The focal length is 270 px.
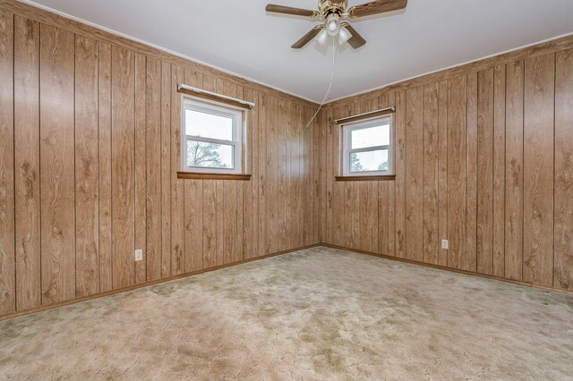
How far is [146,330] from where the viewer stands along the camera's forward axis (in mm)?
1918

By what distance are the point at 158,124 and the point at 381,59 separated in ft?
8.63

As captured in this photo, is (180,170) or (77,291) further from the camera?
(180,170)

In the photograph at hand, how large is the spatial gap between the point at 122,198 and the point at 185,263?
3.28ft

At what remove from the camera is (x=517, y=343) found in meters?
1.76

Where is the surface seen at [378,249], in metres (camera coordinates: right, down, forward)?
(1.37, 0.89, 4.04)

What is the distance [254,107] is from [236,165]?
2.84 ft

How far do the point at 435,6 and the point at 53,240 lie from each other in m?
3.73

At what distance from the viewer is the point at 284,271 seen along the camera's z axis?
131 inches

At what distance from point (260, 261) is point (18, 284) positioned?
7.97 ft

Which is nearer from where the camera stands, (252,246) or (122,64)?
(122,64)

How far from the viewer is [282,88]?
414 cm

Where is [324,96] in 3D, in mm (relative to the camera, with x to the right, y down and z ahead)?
(626, -1555, 4457)

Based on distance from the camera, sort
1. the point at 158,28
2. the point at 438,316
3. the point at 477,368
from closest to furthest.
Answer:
1. the point at 477,368
2. the point at 438,316
3. the point at 158,28

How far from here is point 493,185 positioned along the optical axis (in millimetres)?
3053

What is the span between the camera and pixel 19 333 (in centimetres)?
188

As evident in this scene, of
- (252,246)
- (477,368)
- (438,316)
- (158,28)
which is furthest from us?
(252,246)

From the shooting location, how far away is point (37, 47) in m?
2.24

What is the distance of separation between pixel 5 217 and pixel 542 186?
15.9ft

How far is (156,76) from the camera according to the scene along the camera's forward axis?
2908 mm

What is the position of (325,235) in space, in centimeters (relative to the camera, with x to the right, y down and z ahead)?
(69, 80, 477)

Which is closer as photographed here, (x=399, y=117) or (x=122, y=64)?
(x=122, y=64)

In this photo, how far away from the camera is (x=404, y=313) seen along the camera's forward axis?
7.19 feet
